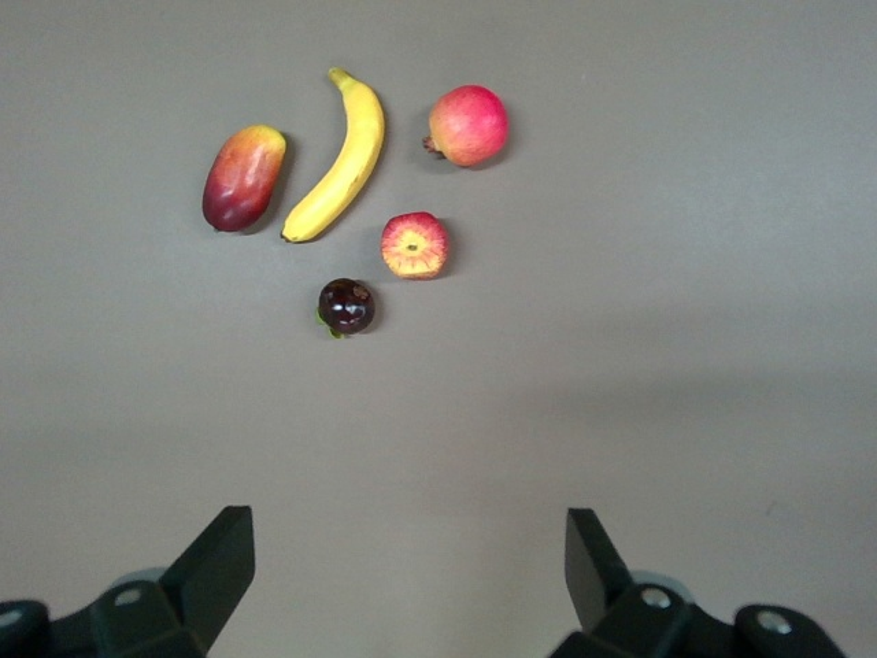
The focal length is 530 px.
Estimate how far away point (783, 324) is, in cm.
58.0
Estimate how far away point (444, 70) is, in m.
0.570
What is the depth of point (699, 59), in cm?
55.3
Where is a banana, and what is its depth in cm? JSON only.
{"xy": [311, 215], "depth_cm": 56.1}
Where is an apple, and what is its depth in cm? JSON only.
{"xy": [415, 240], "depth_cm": 53.0}
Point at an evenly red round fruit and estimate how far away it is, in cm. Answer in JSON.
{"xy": [467, 119], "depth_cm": 50.6}
